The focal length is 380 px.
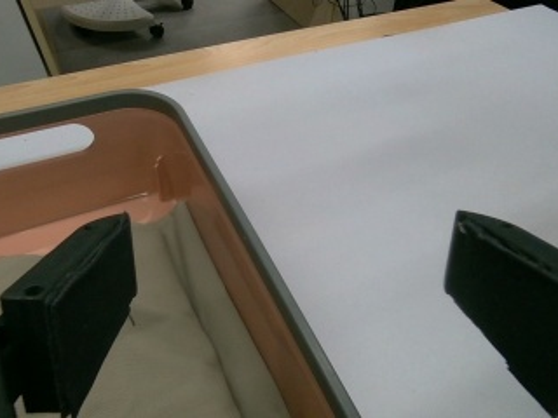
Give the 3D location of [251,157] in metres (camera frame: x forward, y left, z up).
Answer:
(0.330, 0.024, 0.045)

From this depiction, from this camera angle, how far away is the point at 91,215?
0.886ft

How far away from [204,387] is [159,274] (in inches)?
2.88

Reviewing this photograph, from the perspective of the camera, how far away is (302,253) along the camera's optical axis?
271mm

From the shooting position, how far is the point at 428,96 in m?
0.415

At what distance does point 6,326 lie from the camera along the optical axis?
5.8 cm

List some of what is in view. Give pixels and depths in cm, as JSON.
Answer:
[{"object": "cloth", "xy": [176, 347], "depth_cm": 17.9}, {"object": "white desk", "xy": [403, 157], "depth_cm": 34.8}, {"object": "bin", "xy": [246, 235], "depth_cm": 16.8}]

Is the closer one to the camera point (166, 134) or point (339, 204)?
point (166, 134)

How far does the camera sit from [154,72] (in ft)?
1.450

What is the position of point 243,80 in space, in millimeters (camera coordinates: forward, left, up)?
(407, 39, 138)

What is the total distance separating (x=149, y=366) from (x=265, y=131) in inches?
9.43

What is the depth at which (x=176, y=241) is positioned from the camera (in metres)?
0.243

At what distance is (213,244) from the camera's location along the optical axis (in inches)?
9.00

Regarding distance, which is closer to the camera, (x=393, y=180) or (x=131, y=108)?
(x=131, y=108)

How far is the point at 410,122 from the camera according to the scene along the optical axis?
0.382 meters

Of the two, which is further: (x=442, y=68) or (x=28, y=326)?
(x=442, y=68)

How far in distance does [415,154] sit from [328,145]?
0.079m

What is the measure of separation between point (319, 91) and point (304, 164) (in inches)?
4.60
